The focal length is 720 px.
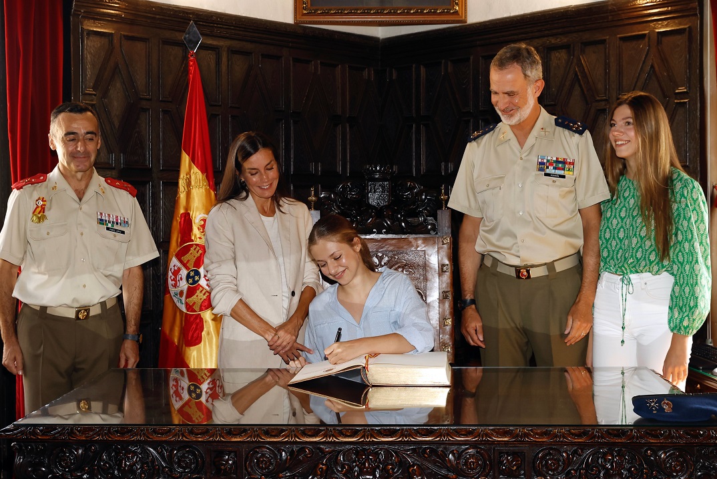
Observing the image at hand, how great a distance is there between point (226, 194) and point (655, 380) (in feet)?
6.00

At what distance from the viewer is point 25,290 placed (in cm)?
312

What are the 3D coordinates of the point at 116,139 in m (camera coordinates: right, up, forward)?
(-1.51, 0.62, 4.47)

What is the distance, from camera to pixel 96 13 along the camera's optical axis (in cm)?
436

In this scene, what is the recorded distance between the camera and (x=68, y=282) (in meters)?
3.14

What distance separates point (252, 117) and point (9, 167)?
156 centimetres

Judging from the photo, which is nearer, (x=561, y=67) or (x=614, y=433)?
(x=614, y=433)

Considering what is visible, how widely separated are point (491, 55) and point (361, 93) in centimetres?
100

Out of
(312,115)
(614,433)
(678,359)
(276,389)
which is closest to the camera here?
(614,433)

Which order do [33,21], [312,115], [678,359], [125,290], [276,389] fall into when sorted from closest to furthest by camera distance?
[276,389], [678,359], [125,290], [33,21], [312,115]

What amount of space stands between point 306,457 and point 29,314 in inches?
74.7

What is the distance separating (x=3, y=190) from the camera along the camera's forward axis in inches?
167

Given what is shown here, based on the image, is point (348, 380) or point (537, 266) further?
point (537, 266)

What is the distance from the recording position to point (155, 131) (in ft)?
15.1

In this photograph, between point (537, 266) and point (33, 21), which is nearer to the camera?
point (537, 266)

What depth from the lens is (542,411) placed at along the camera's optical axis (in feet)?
5.99

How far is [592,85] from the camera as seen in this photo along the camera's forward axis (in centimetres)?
467

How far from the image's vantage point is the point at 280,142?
5.06m

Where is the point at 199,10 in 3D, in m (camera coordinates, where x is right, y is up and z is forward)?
(-1.05, 1.52, 4.75)

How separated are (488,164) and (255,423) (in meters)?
1.77

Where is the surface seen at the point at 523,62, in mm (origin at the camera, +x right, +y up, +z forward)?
(663, 713, 2889)

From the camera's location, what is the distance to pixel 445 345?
3572 mm

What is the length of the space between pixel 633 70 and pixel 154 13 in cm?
306
